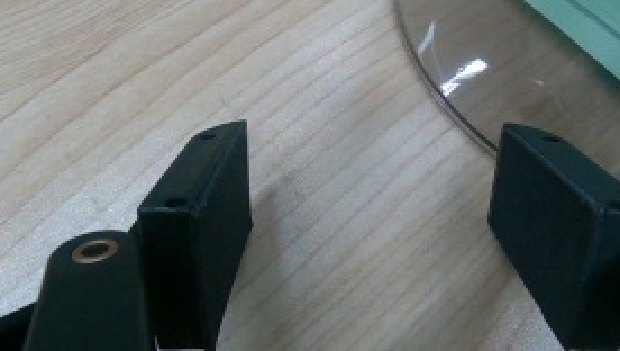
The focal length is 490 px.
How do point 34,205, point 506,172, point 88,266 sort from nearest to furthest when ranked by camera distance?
point 88,266 → point 506,172 → point 34,205

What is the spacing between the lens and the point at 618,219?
6.4cm

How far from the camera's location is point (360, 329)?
99 millimetres

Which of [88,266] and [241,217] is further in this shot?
[241,217]

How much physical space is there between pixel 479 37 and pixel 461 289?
6.8cm

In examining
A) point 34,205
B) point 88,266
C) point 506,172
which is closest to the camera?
point 88,266

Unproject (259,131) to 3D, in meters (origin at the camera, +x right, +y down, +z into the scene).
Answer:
(-0.012, -0.011, 0.119)

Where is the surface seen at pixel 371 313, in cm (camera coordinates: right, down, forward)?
(1.3, 2.8, 10.0)

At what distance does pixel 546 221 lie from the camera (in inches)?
3.00

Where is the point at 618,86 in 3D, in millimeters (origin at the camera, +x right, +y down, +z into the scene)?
(70, -20, 106)

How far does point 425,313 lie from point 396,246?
1.5cm

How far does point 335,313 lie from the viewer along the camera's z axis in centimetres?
10.0

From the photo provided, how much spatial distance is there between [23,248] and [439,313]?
0.293 ft

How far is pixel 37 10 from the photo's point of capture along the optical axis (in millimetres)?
139

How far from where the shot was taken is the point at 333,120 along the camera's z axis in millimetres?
120

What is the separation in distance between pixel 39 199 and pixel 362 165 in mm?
74

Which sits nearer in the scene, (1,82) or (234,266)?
(234,266)

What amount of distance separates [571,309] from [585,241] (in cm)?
1.1

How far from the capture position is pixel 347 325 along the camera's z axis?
0.10 metres

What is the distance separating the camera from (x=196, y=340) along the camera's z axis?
0.242 ft

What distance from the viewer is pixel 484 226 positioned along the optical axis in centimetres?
10.7

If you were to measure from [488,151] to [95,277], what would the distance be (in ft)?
0.29

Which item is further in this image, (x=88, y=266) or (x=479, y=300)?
(x=479, y=300)
